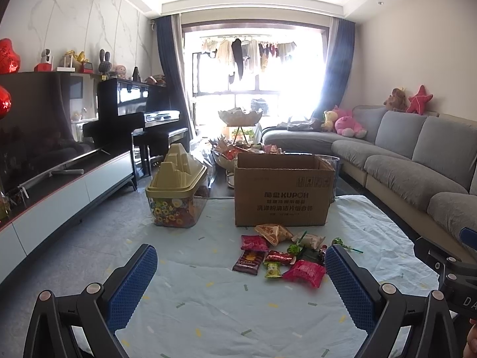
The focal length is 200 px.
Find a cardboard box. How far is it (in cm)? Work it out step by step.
Pixel: (286, 188)
Endpoints: (234, 189), (332, 189)
Apparent span = 332 - 234 = 98 px
True span ≈ 22.7 cm
Distance = focal length * true span / apparent span = 200 * 22.7 / 98 = 46.3 cm
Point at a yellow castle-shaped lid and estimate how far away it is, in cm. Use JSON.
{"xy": [179, 174], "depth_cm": 46.9}
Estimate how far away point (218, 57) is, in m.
3.069
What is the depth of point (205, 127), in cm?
415.9
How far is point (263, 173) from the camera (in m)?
0.434
